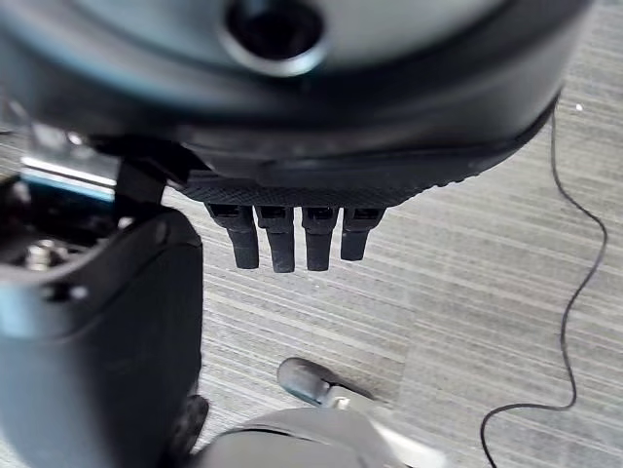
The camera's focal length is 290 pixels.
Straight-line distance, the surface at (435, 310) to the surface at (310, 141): six hundred thirty-six millimetres.
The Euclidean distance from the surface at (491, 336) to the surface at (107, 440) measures six hundred eighty millimetres.
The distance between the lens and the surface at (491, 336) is five hundred ninety millimetres.
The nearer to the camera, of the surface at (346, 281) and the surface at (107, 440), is the surface at (107, 440).
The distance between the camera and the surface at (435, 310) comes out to six hundred fifteen millimetres.
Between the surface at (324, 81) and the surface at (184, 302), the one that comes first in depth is the surface at (324, 81).
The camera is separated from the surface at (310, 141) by fifty-seven millimetres.
